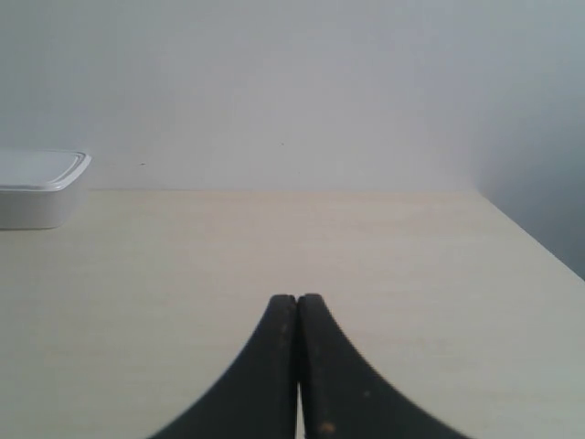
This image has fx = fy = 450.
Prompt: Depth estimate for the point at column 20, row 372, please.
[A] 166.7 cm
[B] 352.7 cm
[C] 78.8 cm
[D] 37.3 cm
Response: D

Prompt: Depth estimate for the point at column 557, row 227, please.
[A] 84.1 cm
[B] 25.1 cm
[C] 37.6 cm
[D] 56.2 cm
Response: A

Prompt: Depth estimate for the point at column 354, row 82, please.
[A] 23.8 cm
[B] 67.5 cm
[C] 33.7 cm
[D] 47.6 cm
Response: B

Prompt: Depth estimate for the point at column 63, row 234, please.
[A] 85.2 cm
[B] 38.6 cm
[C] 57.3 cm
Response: C

